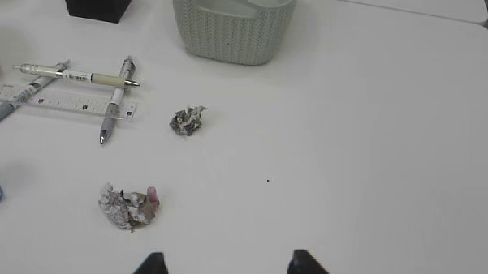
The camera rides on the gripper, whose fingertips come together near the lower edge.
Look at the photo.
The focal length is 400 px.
The distance separating the pen holder at <236, 32> from the fingertips is four hundred nine millimetres.
Horizontally, the ruler is offset from the gripper to the left.
Along where the gripper points, the separation between its tips and the ruler is three hundred forty-nine millimetres.
